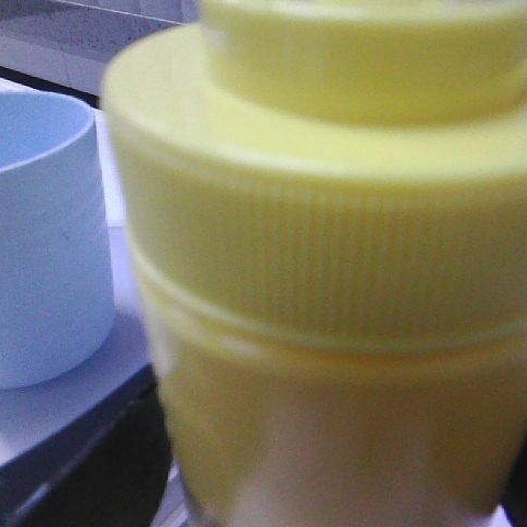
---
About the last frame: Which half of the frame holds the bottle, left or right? Right
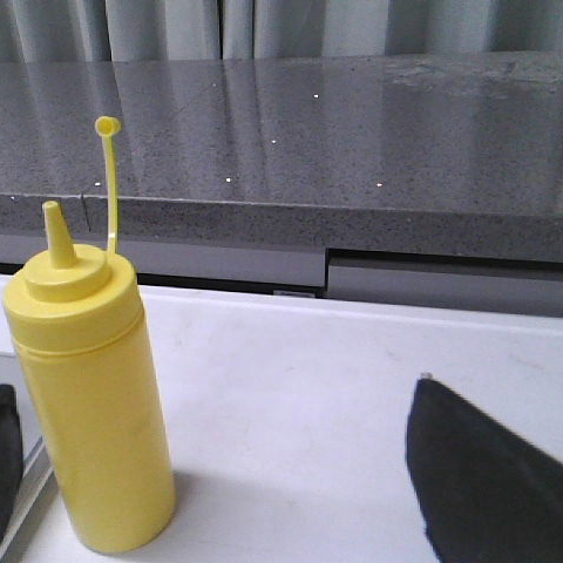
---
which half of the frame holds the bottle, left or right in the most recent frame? Left
